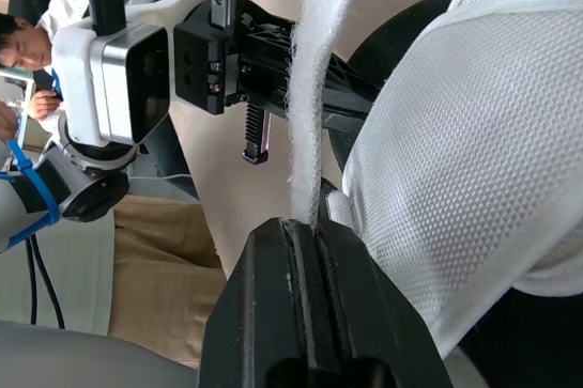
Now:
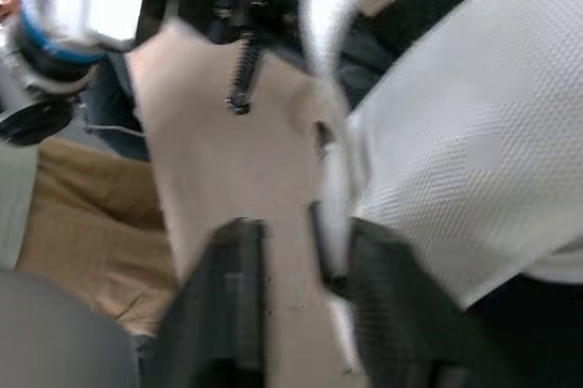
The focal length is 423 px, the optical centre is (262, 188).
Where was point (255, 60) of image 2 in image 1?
[259, 114]
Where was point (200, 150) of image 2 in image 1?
[239, 194]
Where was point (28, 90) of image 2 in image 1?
[86, 172]
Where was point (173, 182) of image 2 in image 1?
[222, 227]
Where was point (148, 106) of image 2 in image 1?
[192, 160]
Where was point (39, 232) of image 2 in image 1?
[125, 288]
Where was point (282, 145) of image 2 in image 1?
hidden
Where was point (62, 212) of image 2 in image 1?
[143, 266]
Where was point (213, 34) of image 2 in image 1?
[210, 107]
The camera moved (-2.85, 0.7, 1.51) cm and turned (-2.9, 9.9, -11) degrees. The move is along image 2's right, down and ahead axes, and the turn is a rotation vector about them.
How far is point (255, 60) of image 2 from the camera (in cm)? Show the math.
Same point in image 1: (259, 114)
Lens distortion: small
Corrected for the turn = (259, 114) rotated by (2.9, -9.9, 11) degrees = (202, 84)
Shift in x = 202 - 255 = -53 px
Pixels from centre = 202 - 262 = -60 px
Depth = (focal length * move right - pixels from centre * move ahead) / shift = (423 * (-2.85) - (-60) * 1.51) / (-53) = (-1205.55 - (-90.6)) / (-53) = -1114.95 / (-53) = 21.0 cm
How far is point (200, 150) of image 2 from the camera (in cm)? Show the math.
Same point in image 1: (239, 194)
Lens distortion: small
Corrected for the turn = (239, 194) rotated by (2.9, -9.9, 11) degrees = (166, 161)
Shift in x = 166 - 200 = -34 px
Pixels from centre = 166 - 262 = -96 px
Depth = (focal length * move right - pixels from centre * move ahead) / shift = (423 * (-2.85) - (-96) * 1.51) / (-34) = (-1205.55 - (-144.96)) / (-34) = -1060.59 / (-34) = 31.2 cm
